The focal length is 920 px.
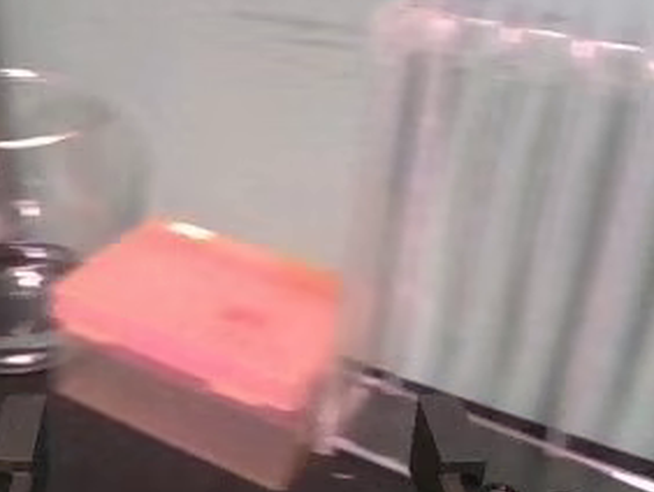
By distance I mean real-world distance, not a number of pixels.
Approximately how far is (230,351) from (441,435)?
209 mm

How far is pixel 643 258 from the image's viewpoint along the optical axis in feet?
1.223

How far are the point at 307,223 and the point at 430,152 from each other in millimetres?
74

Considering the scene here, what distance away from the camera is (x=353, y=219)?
1.361 feet

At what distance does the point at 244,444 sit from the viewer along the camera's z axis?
367 mm

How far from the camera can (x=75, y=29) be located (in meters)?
0.430

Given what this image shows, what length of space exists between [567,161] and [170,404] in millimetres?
183

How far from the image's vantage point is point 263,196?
43.1cm

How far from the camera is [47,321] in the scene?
1.310 feet

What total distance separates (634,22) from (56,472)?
27.5 cm

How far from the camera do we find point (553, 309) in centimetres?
39.9

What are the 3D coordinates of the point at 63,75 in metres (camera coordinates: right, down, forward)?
(-0.133, -0.086, 0.445)

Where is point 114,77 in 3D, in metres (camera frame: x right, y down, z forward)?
(-0.104, -0.082, 0.434)

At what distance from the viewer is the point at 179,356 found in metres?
0.362

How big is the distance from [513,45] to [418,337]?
0.150m

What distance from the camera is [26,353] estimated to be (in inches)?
15.86

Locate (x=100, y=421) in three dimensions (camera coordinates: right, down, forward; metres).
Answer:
(-0.096, 0.074, 0.389)

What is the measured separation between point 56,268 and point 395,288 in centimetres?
14.9
